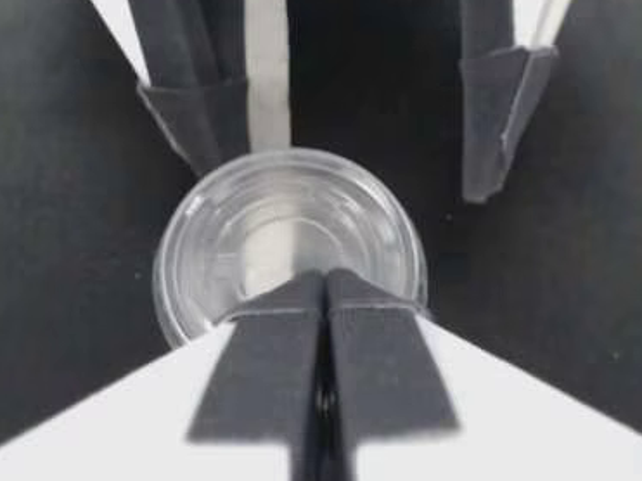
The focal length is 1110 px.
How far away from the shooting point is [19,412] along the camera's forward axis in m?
0.20

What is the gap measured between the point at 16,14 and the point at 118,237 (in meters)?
0.06

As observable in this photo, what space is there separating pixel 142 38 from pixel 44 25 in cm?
6.9

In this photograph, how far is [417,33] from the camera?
227 mm

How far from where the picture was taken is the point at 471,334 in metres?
0.20

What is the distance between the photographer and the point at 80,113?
0.22m

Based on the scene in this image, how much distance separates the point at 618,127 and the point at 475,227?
36mm

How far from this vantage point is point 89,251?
0.21m

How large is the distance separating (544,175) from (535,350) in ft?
0.12

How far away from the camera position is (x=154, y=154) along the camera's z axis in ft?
0.72

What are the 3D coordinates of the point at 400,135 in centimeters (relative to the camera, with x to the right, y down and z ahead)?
(1.6, -2.1, 21.9)

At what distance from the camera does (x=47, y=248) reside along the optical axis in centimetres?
21.5

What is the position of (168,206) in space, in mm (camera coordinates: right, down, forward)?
(-30, -7, 216)

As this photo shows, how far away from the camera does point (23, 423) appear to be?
20.3 centimetres

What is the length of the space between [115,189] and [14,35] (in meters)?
0.04

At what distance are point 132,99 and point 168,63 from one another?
0.05 m

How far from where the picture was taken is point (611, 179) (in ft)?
0.71

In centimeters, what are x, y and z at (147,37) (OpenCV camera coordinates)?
(-2.6, -3.1, 17.0)
